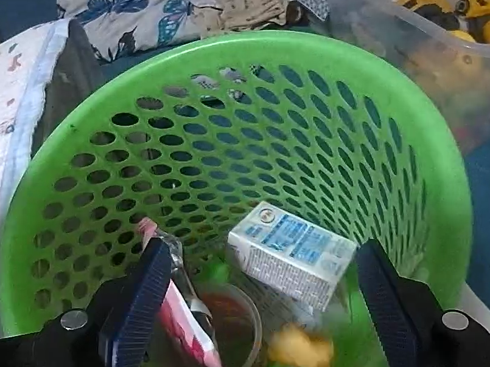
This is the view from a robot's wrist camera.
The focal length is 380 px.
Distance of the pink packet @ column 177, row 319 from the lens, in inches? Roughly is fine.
It's about 9 in away.
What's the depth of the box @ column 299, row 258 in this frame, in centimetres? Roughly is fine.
Depth: 31 cm.
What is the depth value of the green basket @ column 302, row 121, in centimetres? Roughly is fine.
Estimated at 29 cm.
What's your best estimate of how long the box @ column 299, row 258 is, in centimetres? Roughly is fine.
Maybe 10 cm.
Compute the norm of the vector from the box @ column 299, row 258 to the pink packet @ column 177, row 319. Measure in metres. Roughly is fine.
approx 0.12 m
